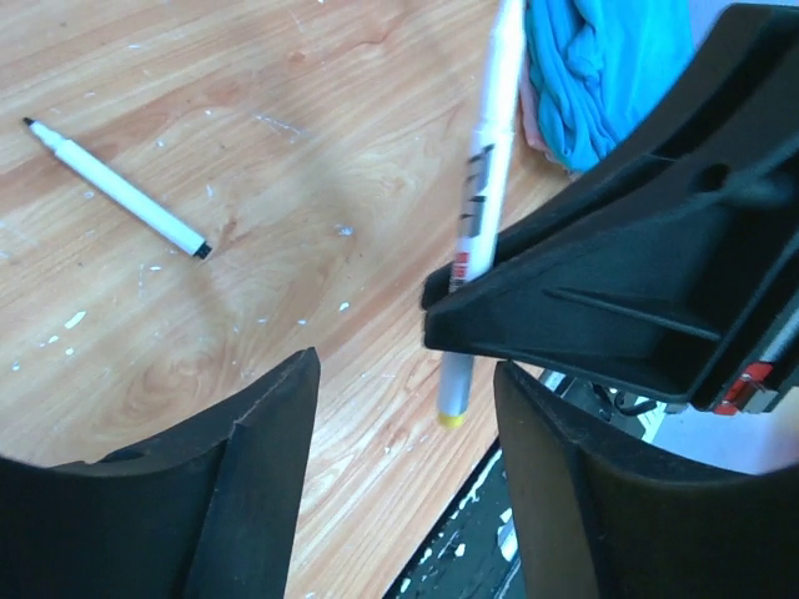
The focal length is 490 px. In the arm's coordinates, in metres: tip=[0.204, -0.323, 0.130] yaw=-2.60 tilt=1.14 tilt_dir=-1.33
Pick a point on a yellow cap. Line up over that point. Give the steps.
Yellow cap: pixel (451, 423)
Going straight down, the gripper lands at: (280, 371)
Offset right in the image ≈ 0.023 m
Offset up in the image ≈ -0.018 m
Image right, in the arm's axes = (cos(yaw), sin(yaw)) = (cos(-2.60), sin(-2.60)) = (-0.857, -0.516)
Image up, in the arm's axes = (-sin(yaw), cos(yaw)) = (0.516, -0.857)
Move = offset right × image right + offset up × image up = 0.023 × (-0.857, -0.516) + (-0.018) × (0.516, -0.857) = (-0.029, 0.004) m
Goal = tip + move = (0.204, -0.323) + (-0.029, 0.004) = (0.175, -0.319) m
Length of the move = √((-0.029)² + 0.004²) = 0.029 m
Lined up before moving (within 0.02 m)? 0.029 ≥ 0.02, so no
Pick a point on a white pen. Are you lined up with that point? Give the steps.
White pen: pixel (65, 149)
Going straight down, the gripper lands at: (280, 371)
Offset right in the image ≈ -0.101 m
Offset up in the image ≈ 0.086 m
Image right, in the arm's axes = (cos(yaw), sin(yaw)) = (cos(-2.60), sin(-2.60)) = (-0.857, -0.516)
Image up, in the arm's axes = (-sin(yaw), cos(yaw)) = (0.516, -0.857)
Move = offset right × image right + offset up × image up = -0.101 × (-0.857, -0.516) + 0.086 × (0.516, -0.857) = (0.131, -0.022) m
Goal = tip + move = (0.204, -0.323) + (0.131, -0.022) = (0.335, -0.345) m
Length of the move = √(0.131² + (-0.022)²) = 0.133 m
Lined up (within 0.02 m)? 0.133 ≥ 0.02, so no
